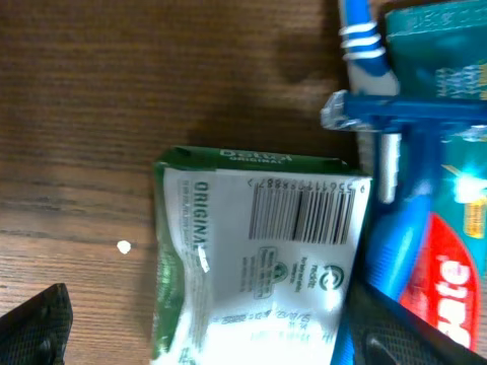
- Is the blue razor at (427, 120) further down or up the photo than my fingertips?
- Up.
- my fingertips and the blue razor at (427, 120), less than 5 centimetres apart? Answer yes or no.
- No.
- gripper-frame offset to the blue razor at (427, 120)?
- 5.5 centimetres to the right, 5.2 centimetres up, 0.6 centimetres forward.
